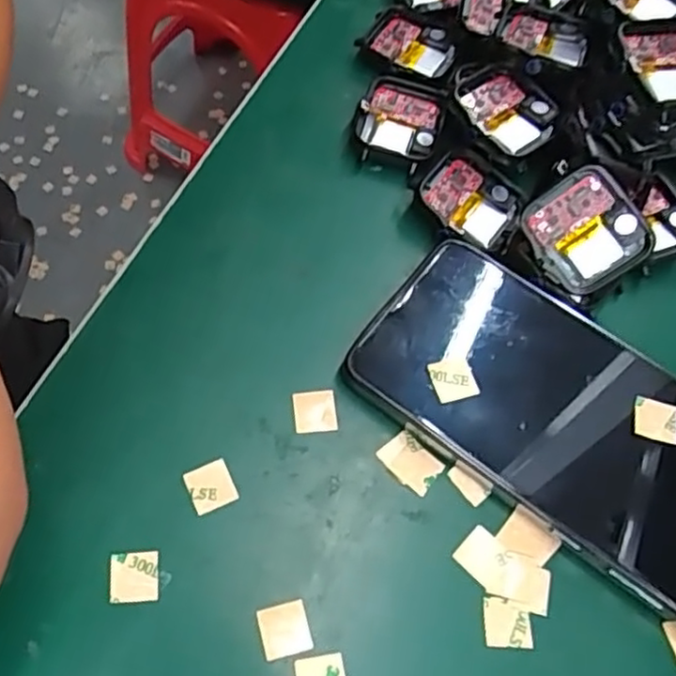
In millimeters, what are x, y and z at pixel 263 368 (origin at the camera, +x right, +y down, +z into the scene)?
(-29, 11, 256)

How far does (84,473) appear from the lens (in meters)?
0.228

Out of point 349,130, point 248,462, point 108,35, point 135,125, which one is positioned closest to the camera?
point 248,462

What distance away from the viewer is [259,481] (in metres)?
0.239

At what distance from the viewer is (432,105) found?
314 millimetres

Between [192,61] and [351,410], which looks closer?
[351,410]

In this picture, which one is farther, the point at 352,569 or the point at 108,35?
the point at 108,35

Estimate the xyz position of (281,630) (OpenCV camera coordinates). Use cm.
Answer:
(-1.9, 9.4, 21.8)

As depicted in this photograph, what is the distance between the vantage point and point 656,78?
272mm

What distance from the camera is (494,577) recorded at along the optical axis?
0.236m

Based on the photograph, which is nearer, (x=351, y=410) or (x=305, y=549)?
(x=305, y=549)

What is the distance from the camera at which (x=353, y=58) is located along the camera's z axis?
1.090ft

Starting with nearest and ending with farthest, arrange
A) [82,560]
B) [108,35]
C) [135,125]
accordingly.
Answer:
[82,560]
[135,125]
[108,35]

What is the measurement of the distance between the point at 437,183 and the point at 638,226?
0.258 ft

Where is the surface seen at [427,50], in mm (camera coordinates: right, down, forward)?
(41, -137, 330)

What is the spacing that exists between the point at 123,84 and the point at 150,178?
21.5cm

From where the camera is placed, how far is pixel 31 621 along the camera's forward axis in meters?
0.207

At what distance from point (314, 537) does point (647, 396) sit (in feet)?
0.432

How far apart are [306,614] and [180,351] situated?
0.340 feet

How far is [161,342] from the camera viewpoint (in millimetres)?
254

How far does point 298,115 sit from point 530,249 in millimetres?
122

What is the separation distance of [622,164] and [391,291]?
0.107 meters

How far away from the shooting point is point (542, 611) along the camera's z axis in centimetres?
23.3
